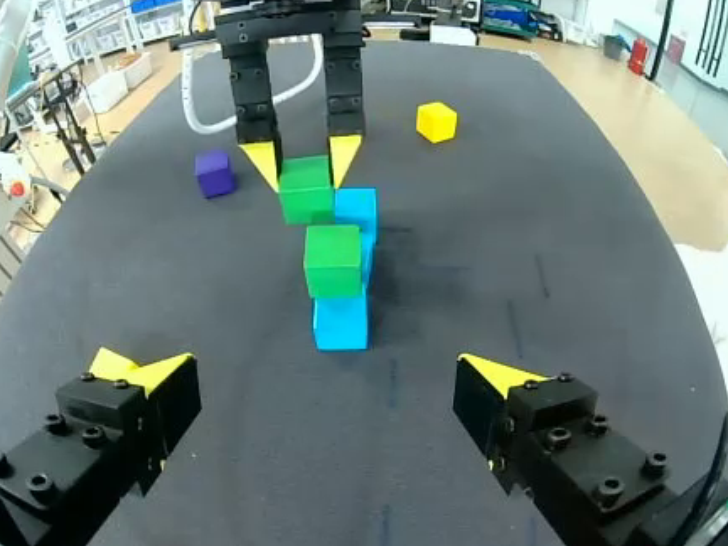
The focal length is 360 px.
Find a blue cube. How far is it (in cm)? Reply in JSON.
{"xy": [341, 319], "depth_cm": 19.4}
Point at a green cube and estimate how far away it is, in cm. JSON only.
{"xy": [334, 246], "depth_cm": 19.0}
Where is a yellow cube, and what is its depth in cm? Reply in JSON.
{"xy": [435, 122], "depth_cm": 34.2}
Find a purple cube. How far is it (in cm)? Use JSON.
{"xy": [214, 172], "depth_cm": 30.0}
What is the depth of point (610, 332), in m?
0.196
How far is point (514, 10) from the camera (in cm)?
310.7
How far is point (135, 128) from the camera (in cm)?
43.8
